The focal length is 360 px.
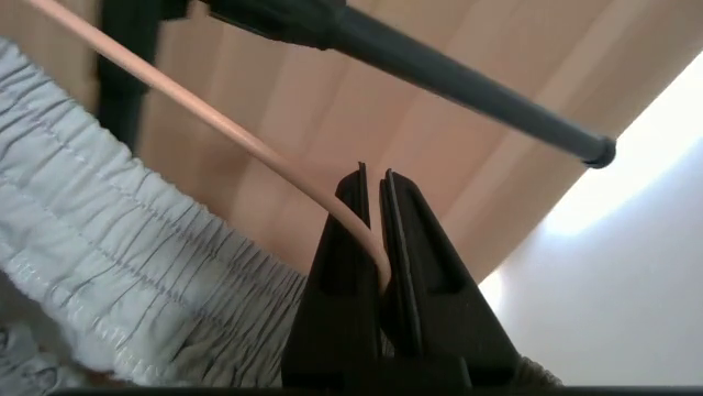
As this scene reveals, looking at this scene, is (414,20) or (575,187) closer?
(414,20)

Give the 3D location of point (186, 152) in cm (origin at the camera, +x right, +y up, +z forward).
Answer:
(-23.7, 6.8, 51.7)

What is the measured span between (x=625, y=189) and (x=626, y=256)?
12.7 centimetres

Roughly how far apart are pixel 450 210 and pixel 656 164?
34.7cm

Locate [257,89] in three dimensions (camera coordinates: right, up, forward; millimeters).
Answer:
(-125, 148, 483)

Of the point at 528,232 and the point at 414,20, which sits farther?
the point at 528,232

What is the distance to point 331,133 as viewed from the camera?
57.9 centimetres

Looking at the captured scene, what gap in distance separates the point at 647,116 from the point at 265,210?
0.67m

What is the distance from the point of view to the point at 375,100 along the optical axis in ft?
1.83

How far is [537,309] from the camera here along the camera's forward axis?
758 mm

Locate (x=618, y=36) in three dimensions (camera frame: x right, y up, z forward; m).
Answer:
(0.390, 0.236, 0.517)

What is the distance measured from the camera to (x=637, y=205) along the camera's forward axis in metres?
0.63

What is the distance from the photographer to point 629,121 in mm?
614

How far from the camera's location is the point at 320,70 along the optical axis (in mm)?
492

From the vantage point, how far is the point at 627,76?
560 mm

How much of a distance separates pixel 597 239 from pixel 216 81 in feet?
2.34

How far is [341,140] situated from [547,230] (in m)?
0.47

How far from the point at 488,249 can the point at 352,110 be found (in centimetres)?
45.3

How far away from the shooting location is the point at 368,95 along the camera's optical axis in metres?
0.55

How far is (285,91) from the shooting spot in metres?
0.50

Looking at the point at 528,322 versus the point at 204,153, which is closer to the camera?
the point at 204,153
